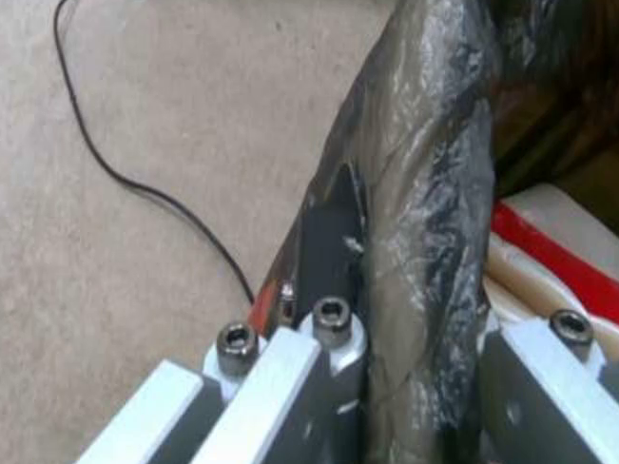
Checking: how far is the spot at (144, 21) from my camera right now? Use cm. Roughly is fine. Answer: About 76 cm.
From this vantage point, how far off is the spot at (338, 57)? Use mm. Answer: About 673 mm.
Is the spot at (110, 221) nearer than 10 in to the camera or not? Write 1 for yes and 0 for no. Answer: 0
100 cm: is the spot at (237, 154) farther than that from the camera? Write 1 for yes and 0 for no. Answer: 0
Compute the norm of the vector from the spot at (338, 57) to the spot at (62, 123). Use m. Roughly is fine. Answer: About 0.42 m.
